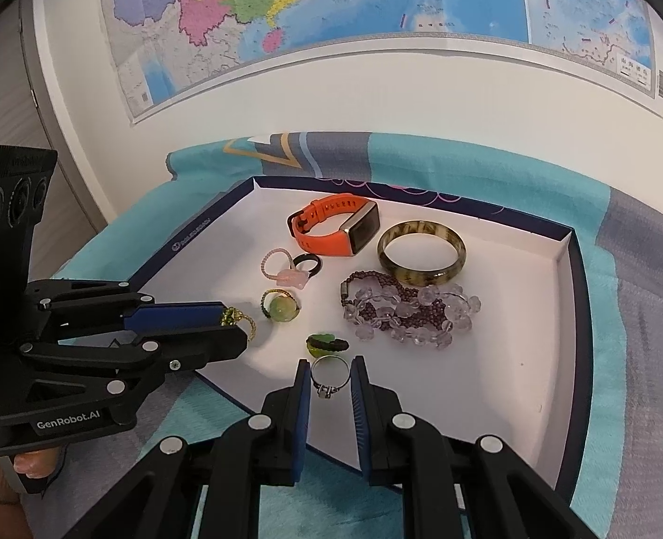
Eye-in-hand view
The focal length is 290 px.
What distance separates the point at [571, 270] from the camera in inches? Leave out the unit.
5.5
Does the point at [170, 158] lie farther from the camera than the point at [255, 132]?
Yes.
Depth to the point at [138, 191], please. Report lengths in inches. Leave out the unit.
29.6
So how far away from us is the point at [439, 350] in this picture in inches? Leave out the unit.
5.5
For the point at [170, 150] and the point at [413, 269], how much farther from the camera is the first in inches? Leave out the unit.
13.0
